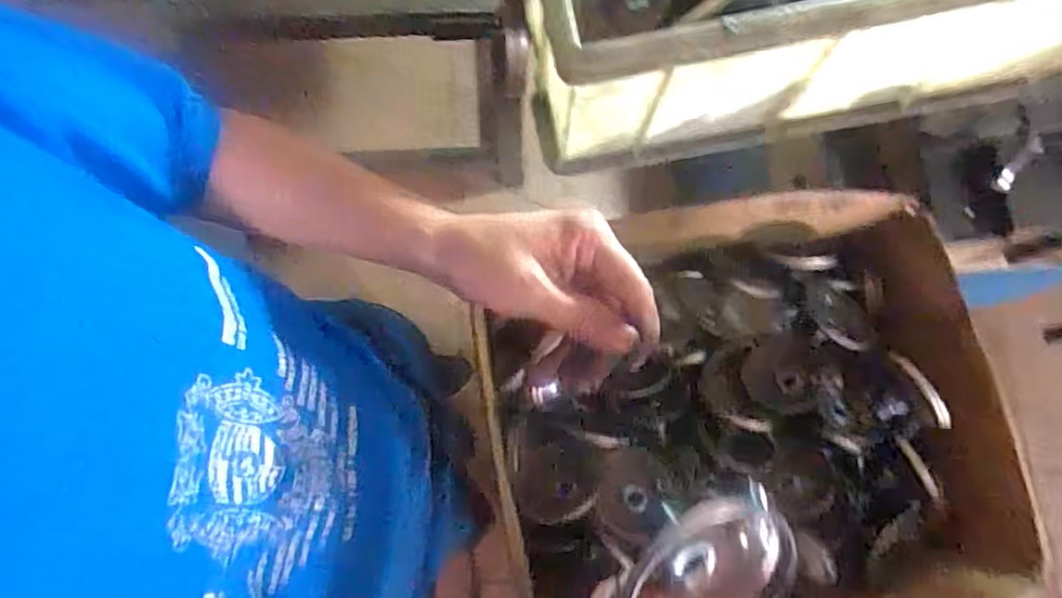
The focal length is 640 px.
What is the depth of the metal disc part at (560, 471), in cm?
56.2
